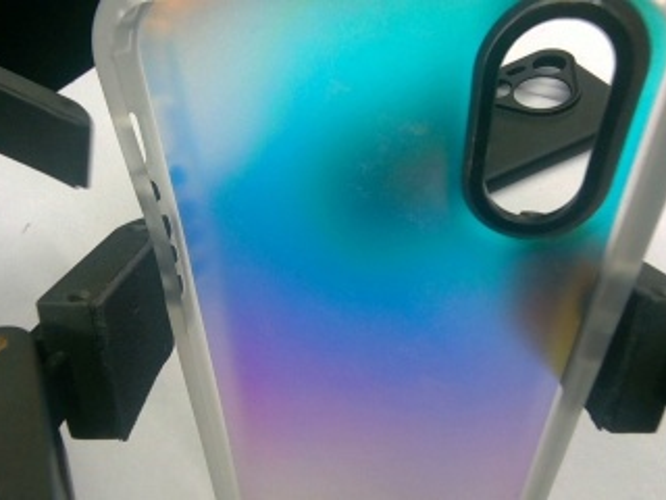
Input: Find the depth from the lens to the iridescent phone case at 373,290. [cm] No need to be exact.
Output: 7 cm
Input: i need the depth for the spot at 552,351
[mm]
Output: 77 mm
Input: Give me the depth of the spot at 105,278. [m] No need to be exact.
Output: 0.07 m
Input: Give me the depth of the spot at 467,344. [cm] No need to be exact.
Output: 8 cm
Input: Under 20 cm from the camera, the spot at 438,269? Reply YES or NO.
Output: YES
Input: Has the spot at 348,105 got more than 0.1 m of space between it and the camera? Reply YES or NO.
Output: NO
